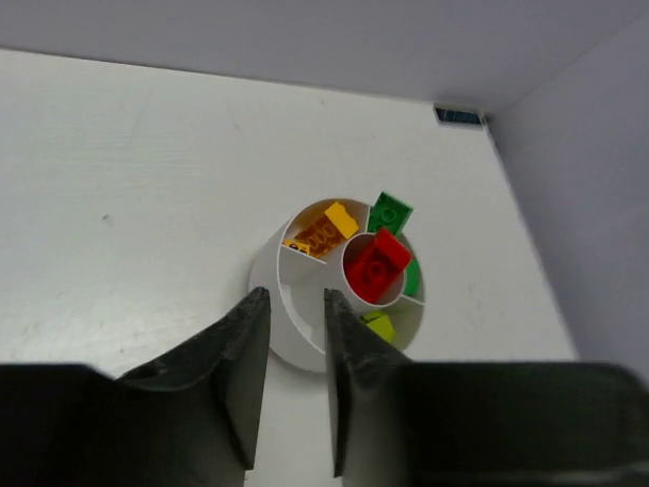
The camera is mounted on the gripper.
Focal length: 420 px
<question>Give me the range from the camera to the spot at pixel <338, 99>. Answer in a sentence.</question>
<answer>The distance between the camera and the spot at pixel <338, 99> comes out to 556 mm.</answer>
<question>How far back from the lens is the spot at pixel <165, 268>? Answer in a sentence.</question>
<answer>From where the picture was taken, the spot at pixel <165, 268> is about 371 mm away.</answer>
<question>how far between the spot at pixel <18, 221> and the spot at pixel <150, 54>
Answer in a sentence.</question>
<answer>The distance separating the spot at pixel <18, 221> and the spot at pixel <150, 54> is roughly 212 mm.</answer>
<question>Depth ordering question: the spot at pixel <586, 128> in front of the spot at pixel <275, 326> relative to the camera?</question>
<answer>No</answer>
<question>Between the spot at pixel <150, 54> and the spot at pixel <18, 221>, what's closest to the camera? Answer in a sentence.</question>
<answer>Of the spot at pixel <18, 221> and the spot at pixel <150, 54>, the one nearer the lens is the spot at pixel <18, 221>.</answer>
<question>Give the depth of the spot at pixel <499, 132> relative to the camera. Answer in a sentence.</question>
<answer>The spot at pixel <499, 132> sits 754 mm from the camera.</answer>
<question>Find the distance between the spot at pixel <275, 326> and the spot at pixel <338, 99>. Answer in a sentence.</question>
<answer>The vector from the spot at pixel <275, 326> to the spot at pixel <338, 99> has a length of 343 mm.</answer>
